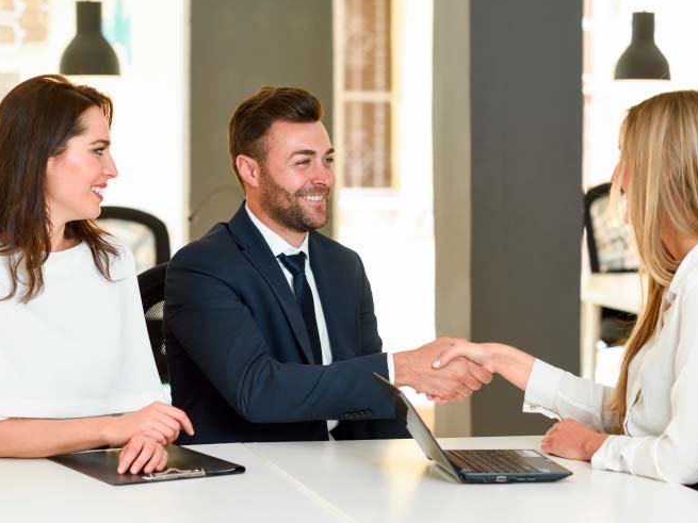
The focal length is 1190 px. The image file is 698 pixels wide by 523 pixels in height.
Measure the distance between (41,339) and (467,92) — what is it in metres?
1.69

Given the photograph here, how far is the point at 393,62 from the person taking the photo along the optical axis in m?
8.78

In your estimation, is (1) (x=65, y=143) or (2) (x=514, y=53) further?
(2) (x=514, y=53)

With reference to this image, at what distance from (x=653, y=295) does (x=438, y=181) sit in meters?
1.56

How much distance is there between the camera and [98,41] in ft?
17.4

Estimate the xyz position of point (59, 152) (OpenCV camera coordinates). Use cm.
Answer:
(-54, -20, 222)

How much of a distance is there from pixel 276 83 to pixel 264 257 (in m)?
3.52

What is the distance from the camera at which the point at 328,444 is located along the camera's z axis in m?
2.17

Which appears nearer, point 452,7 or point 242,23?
point 452,7

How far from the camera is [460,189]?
350 centimetres

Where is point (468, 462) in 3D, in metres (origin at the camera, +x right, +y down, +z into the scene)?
(0.19, 0.33, 1.92)

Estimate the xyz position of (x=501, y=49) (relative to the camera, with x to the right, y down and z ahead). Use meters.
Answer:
(0.44, -0.61, 3.43)

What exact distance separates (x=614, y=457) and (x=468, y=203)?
5.10 feet

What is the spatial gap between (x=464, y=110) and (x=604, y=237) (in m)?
2.33

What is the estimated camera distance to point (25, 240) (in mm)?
2151

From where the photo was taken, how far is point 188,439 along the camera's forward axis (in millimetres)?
2585

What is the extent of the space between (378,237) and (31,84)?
6.35 metres

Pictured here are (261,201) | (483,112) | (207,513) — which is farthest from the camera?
(483,112)

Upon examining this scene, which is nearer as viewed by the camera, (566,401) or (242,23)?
(566,401)

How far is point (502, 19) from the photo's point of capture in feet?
11.2

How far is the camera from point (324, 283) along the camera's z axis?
273 cm

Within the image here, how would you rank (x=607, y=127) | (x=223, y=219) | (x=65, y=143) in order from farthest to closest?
(x=607, y=127) > (x=223, y=219) > (x=65, y=143)

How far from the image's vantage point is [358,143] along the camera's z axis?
8.75 metres
